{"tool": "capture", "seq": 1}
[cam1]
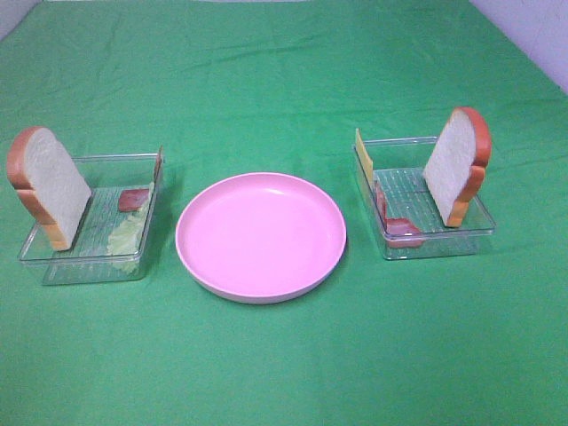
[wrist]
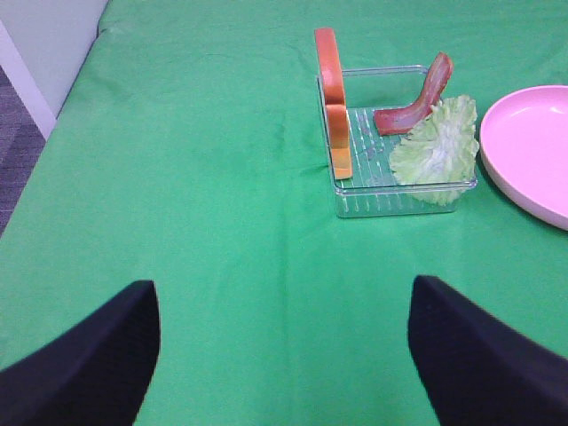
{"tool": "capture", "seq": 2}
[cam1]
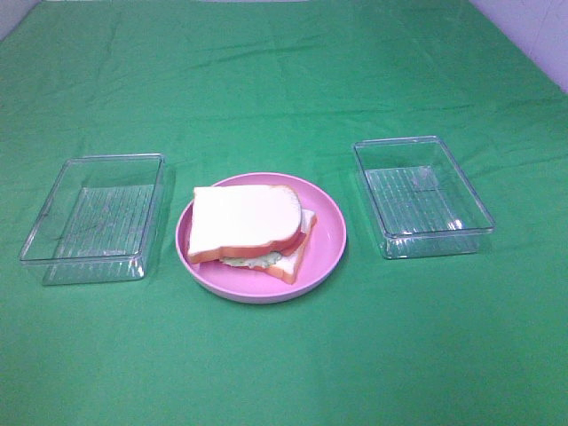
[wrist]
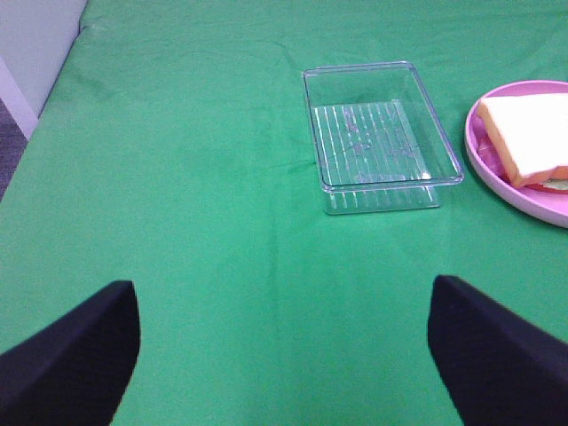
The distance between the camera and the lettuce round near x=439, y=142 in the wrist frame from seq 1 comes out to 47 centimeters.
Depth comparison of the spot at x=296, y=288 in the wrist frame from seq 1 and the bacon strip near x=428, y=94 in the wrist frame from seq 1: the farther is the bacon strip near x=428, y=94 in the wrist frame from seq 1.
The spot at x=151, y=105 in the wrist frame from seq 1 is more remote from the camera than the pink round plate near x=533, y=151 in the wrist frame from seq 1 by 9 centimeters.
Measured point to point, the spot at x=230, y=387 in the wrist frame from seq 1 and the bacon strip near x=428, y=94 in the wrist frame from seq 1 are 37 centimeters apart.
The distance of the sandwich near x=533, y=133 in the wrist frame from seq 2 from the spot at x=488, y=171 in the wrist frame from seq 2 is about 6 centimeters.
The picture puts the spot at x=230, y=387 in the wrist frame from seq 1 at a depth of 34 centimeters.
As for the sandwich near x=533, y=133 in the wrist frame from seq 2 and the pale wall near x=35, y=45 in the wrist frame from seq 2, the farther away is the pale wall.
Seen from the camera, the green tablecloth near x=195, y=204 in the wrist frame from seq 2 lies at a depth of 46 centimeters.
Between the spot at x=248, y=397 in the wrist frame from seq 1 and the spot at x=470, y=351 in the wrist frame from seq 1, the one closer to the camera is the spot at x=470, y=351 in the wrist frame from seq 1.
